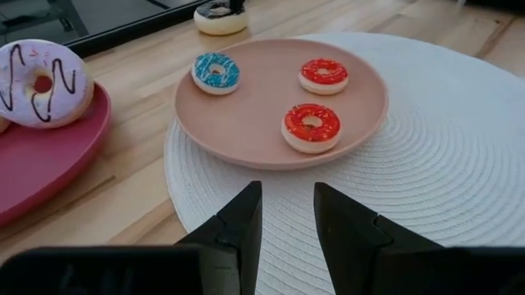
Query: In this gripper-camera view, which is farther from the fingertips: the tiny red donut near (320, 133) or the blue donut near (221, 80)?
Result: blue donut
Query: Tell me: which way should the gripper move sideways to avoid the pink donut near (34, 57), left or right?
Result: right
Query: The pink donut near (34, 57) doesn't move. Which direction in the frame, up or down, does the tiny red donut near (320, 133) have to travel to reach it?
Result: up
